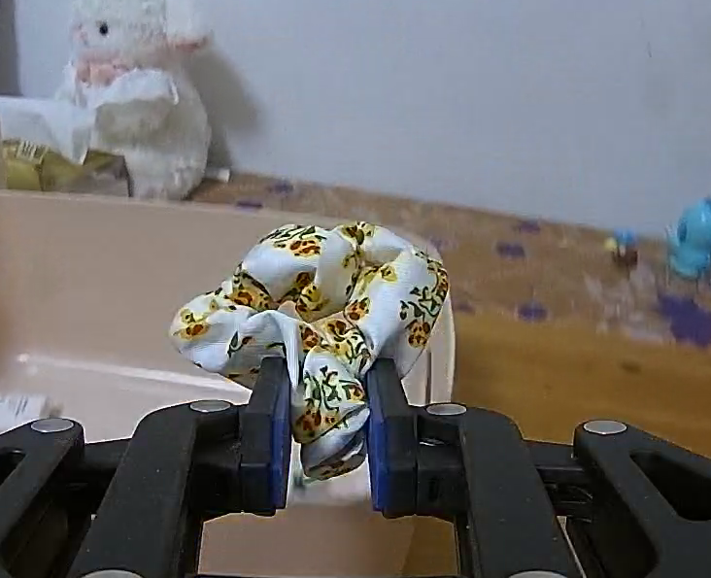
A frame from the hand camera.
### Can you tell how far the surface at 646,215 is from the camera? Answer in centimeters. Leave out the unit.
67.6

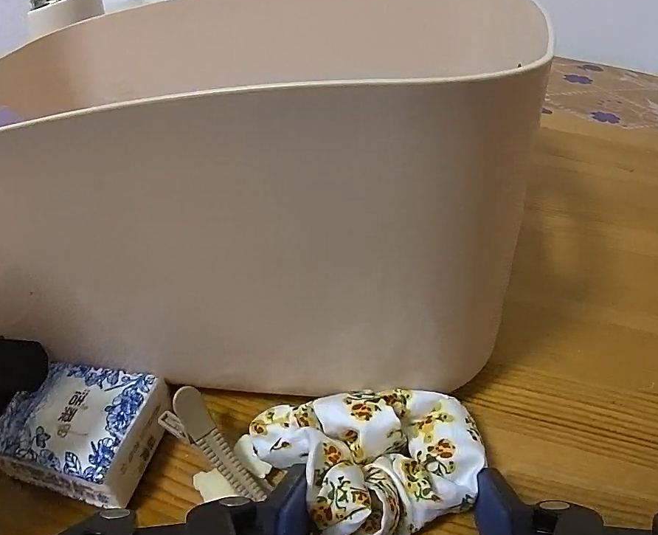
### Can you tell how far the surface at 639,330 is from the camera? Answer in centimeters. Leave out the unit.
20.6

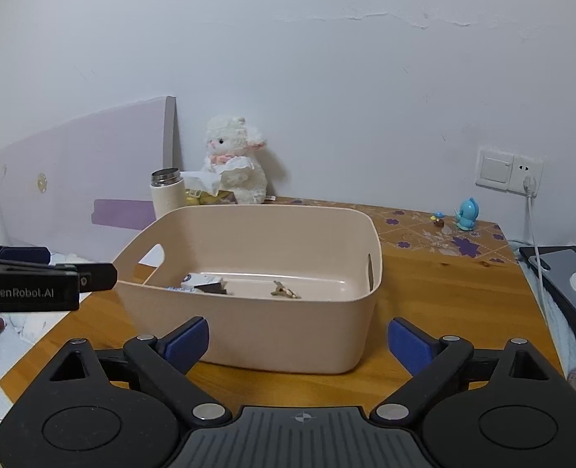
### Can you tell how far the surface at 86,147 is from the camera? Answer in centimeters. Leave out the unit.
87.7

